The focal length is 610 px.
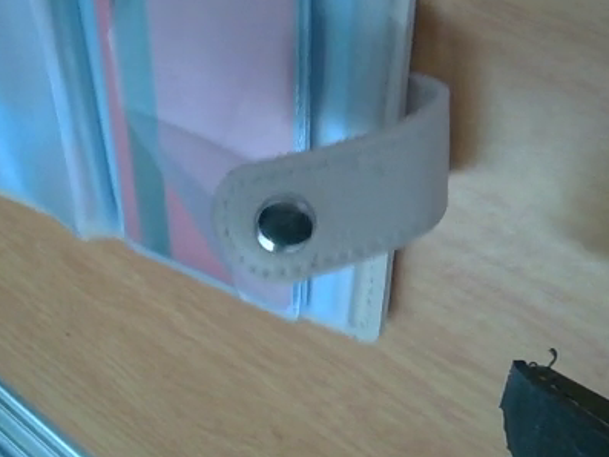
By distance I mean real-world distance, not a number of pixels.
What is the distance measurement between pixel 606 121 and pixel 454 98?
2.5cm

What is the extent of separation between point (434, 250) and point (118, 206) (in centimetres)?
8.5

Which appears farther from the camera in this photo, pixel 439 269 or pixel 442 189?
pixel 439 269

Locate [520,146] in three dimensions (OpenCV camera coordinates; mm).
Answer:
(38, -15, 112)

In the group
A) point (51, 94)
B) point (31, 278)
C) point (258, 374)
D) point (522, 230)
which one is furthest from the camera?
point (31, 278)

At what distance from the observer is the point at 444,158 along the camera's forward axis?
0.108 m

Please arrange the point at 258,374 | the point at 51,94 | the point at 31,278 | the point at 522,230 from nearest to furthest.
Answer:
1. the point at 522,230
2. the point at 51,94
3. the point at 258,374
4. the point at 31,278

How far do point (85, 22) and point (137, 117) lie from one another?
0.026m

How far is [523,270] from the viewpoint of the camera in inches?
4.91

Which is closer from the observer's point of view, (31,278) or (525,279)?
(525,279)

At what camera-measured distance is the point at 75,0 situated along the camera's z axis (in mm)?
134

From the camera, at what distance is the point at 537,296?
0.126m

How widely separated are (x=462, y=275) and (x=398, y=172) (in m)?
0.040

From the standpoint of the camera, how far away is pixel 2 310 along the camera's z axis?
0.822 ft

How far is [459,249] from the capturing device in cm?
12.9

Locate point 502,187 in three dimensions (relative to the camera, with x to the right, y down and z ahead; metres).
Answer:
(0.037, -0.008, 0.118)

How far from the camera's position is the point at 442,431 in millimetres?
157

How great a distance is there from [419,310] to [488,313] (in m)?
0.015

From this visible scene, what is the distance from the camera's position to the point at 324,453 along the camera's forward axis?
0.608ft

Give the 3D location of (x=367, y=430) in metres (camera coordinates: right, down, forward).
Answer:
(0.016, 0.054, 0.171)

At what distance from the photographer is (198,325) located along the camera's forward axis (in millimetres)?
185
